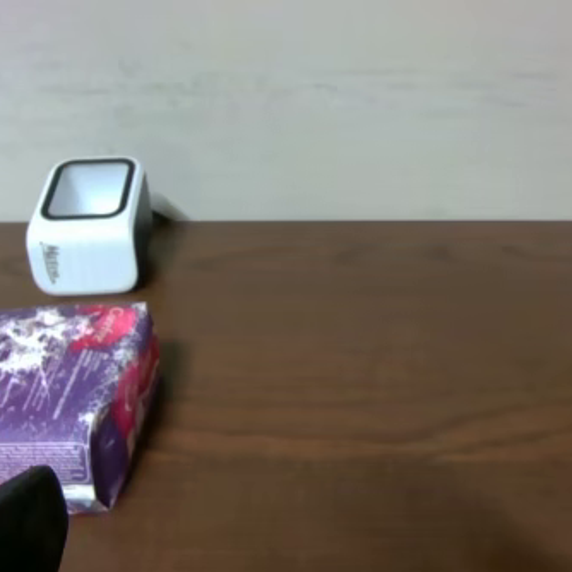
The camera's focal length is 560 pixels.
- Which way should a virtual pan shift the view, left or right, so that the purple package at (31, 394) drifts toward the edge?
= right
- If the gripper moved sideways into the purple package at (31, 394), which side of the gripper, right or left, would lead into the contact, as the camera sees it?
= left
